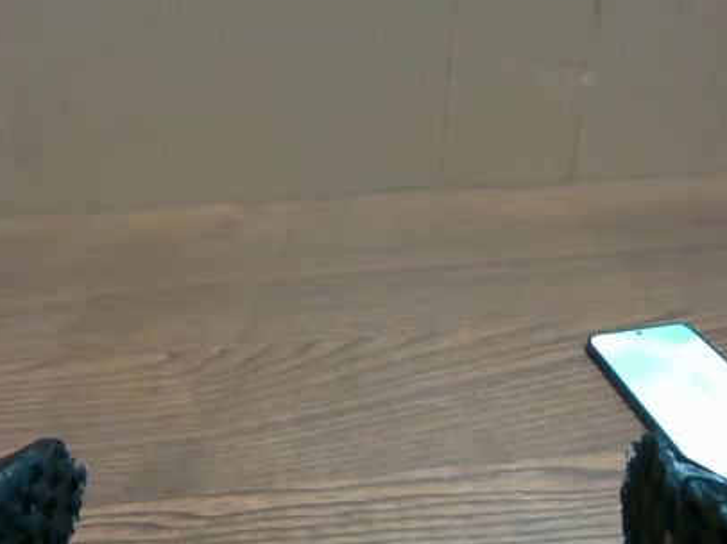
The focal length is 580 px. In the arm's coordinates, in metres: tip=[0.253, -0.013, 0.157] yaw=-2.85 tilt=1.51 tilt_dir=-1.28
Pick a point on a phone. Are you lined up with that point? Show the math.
Phone: pixel (693, 398)
Where the gripper would land if lowered vertically: below the image
Gap right in the image: about 0.193 m
Gap up in the image: about 0.186 m
Image right, in the arm's axes = (cos(yaw), sin(yaw)) = (cos(-2.85), sin(-2.85)) = (-0.958, -0.287)
Image up, in the arm's axes = (-sin(yaw), cos(yaw)) = (0.287, -0.958)
Move = gap right * image right + gap up * image up = 0.193 * (-0.958, -0.287) + 0.186 * (0.287, -0.958) = (-0.132, -0.234) m
New position = tip + move = (0.253, -0.013) + (-0.132, -0.234) = (0.121, -0.247) m
Distance to move = sqrt((-0.132)^2 + (-0.234)^2) = 0.269 m
Lined up (within 0.02 m)? 0.269 >= 0.02, so no
